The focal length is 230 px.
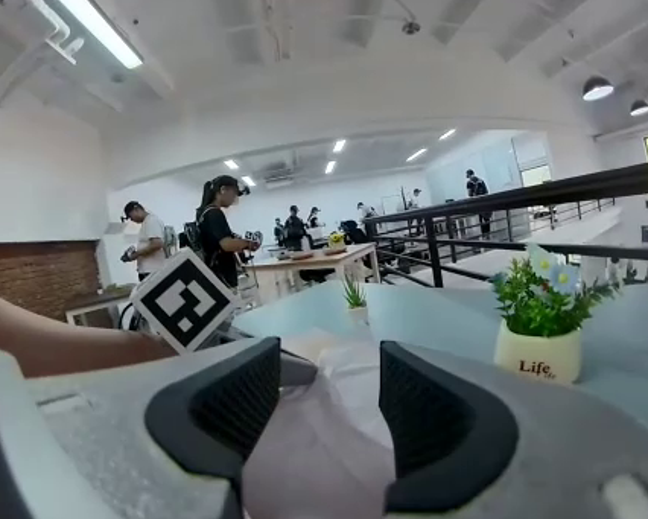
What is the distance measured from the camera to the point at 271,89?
2585mm

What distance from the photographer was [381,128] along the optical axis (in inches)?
107.53

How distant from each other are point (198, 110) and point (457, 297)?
361.4 centimetres

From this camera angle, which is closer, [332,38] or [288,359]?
[288,359]

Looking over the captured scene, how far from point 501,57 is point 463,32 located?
124.9 centimetres

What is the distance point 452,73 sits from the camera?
2678 millimetres

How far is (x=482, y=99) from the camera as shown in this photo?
2.759 meters

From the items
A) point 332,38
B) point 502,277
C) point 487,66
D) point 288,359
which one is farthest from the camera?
point 487,66

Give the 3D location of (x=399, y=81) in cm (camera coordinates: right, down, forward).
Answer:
(110.0, -257.3, 265.8)

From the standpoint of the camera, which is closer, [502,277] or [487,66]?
[502,277]

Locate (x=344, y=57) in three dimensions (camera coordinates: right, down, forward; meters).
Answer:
(0.283, -2.911, 2.569)

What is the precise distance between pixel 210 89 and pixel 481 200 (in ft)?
11.689

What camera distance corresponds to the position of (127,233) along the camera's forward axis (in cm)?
308.7

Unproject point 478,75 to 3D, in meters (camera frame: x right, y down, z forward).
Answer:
(2.652, -3.068, 2.696)

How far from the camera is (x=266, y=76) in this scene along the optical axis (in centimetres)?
255.8

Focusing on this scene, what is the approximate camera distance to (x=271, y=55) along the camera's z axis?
7.585ft

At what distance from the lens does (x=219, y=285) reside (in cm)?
18.5

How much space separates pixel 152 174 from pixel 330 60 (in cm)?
300.5

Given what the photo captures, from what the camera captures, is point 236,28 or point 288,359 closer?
point 288,359

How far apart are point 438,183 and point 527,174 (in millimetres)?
2128

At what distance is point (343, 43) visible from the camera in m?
2.465

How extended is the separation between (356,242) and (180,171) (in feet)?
8.638

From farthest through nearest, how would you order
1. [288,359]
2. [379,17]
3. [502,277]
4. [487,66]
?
[487,66]
[379,17]
[502,277]
[288,359]
